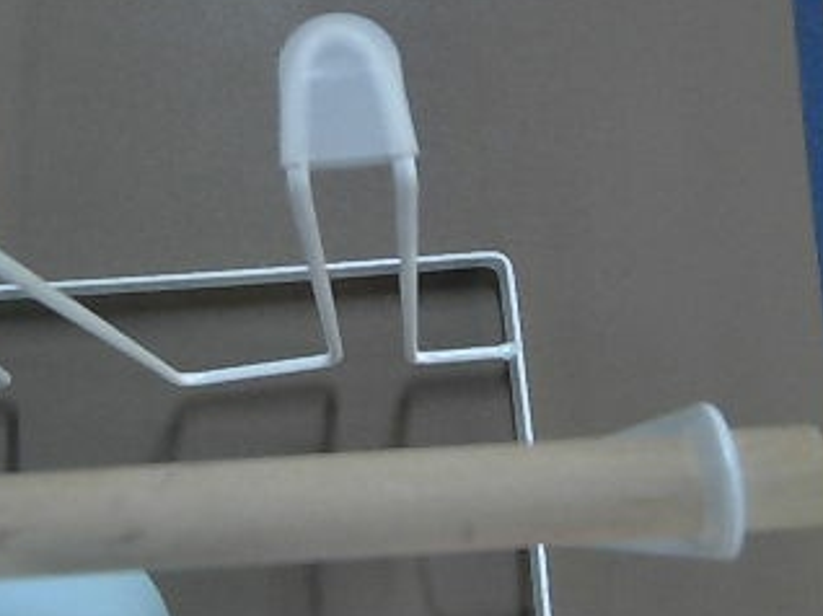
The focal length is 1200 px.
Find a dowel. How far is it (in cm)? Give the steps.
Pixel: (591, 490)
Edges: (106, 469), (112, 567)
Size in the image = √((112 - 106)² + (567 - 469)²) = 98 px
Real size ≈ 1.2 cm
Depth = focal length × real size / size in the image = 1200 × 1.2 / 98 = 14.7 cm
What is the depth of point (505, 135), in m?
0.35
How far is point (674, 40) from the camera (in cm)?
35.8
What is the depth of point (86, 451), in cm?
32.4
